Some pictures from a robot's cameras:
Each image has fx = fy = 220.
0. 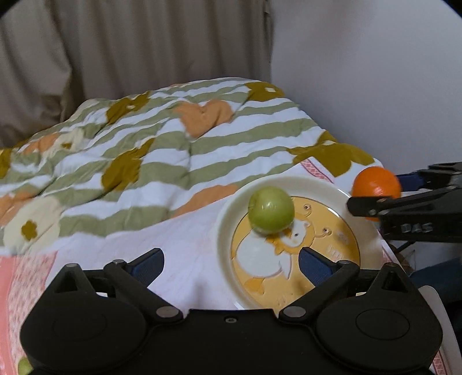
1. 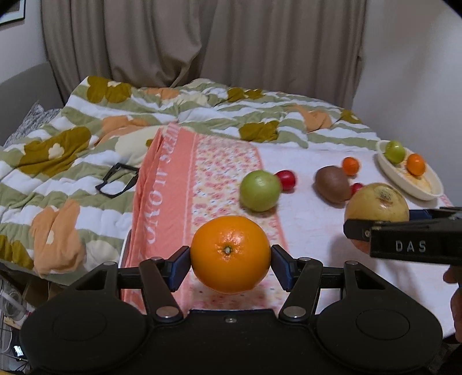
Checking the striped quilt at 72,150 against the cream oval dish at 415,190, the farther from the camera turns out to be the striped quilt.
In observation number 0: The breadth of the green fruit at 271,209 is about 54 mm.
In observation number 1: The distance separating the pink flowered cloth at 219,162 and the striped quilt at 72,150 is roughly 690 mm.
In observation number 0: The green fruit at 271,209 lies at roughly 230 mm from the camera.
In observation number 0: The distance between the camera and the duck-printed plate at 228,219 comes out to 247 mm.
